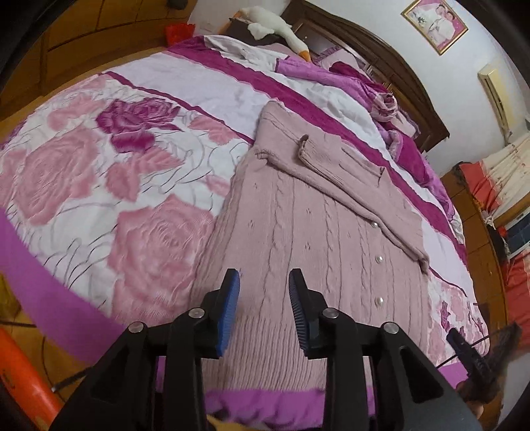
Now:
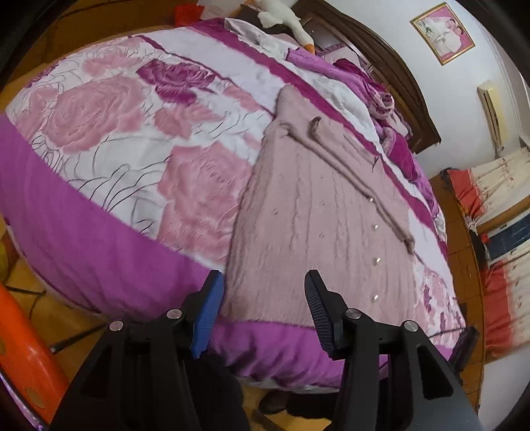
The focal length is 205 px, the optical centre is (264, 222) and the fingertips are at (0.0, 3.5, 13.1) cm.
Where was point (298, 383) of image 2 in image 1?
[289, 428]
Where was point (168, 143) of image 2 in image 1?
[115, 208]
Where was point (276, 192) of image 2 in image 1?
[242, 247]
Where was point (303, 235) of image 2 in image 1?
[279, 296]
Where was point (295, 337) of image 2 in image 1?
[272, 399]
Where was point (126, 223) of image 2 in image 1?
[85, 299]
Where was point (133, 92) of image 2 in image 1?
[88, 148]
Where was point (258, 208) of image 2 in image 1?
[216, 274]
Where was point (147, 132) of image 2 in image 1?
[98, 197]
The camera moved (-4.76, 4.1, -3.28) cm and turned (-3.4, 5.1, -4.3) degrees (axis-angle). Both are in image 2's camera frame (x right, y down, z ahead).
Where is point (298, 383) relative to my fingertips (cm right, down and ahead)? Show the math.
Match in image 1: (289, 428)
Lens distortion: too large to triangulate
Depth ≈ 20.4 cm
Right of the camera ≈ 4.5 cm
Down from the camera ≈ 21.1 cm
Offset = (right, down, depth) - fingertips = (4.5, 21.1, 20.4) - (0.0, 3.5, 13.1) = (4.5, 17.6, 7.3) cm
If I closed now, would that point be between the fingertips? no
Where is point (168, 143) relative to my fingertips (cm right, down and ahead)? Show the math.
Match in image 1: (115, 208)
Lens distortion: too large to triangulate
Depth ≈ 15.7 cm
Right of the camera ≈ -8.5 cm
Down from the camera ≈ -7.0 cm
Offset = (right, down, depth) - fingertips = (-8.5, -7.0, 15.7) - (0.0, 3.5, 13.1) = (-8.5, -10.5, 2.6) cm
If I closed now, would that point be between the fingertips? no
